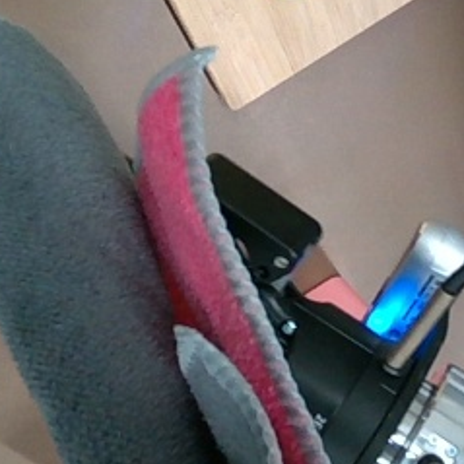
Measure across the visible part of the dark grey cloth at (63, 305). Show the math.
Actual span ≈ 3.7 cm
Edge pixels: (3, 333), (155, 264)
Span in the image = sqrt((155 - 3)^2 + (333 - 264)^2) = 167 px
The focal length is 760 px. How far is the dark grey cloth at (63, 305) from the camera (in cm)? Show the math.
Depth = focal length * actual span / span in the image = 760 * 3.7 / 167 = 16.8 cm
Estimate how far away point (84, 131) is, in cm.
18.4
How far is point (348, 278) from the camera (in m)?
0.756
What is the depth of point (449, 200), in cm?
74.9
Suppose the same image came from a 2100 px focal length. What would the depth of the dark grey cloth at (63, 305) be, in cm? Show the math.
Depth = focal length * actual span / span in the image = 2100 * 3.7 / 167 = 46.5 cm
